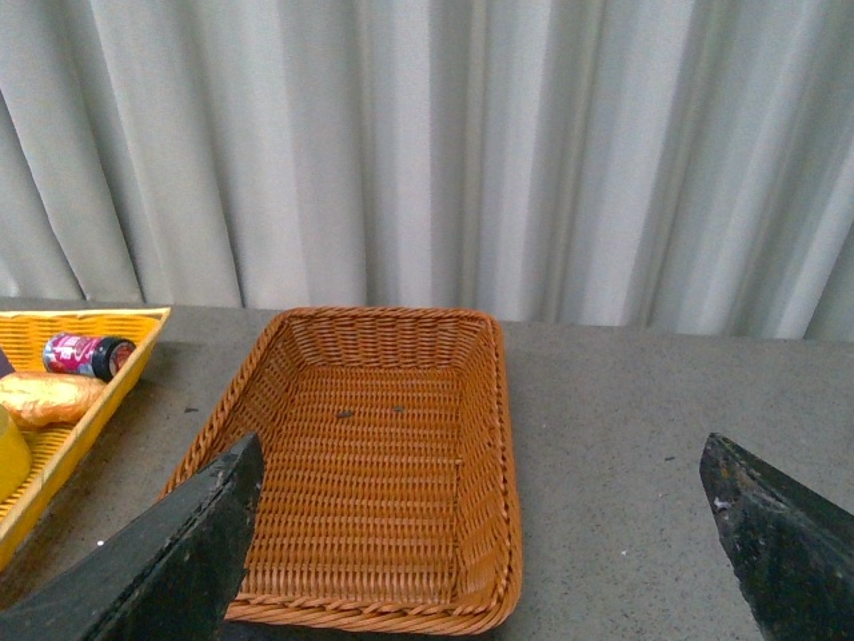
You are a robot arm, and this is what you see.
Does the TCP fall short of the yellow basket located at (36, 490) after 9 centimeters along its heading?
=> Yes.
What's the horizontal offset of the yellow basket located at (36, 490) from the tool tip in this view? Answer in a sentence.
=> The side-to-side move that centers the gripper on the yellow basket located at (36, 490) is 29.6 centimeters left.
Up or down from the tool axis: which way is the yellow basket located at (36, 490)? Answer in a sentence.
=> In the gripper's own frame, the vertical direction toward the yellow basket located at (36, 490) is down.
